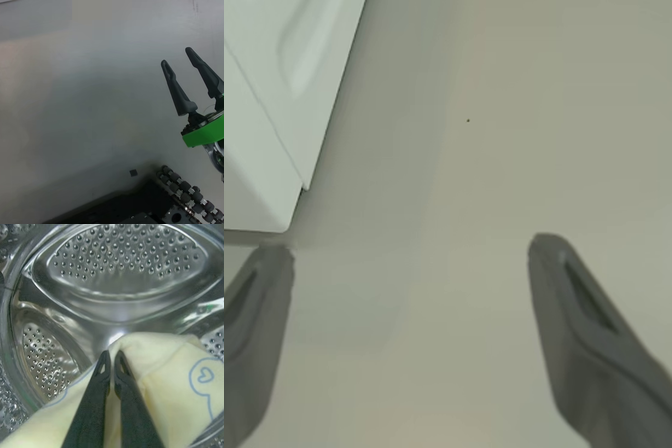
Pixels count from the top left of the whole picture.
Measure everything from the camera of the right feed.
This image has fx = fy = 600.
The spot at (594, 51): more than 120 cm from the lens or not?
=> No.
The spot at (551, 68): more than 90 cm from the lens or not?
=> No.
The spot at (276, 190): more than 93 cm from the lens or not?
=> No.
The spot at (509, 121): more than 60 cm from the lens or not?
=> No.
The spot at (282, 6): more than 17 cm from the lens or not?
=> Yes.
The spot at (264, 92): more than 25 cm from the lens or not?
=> Yes.
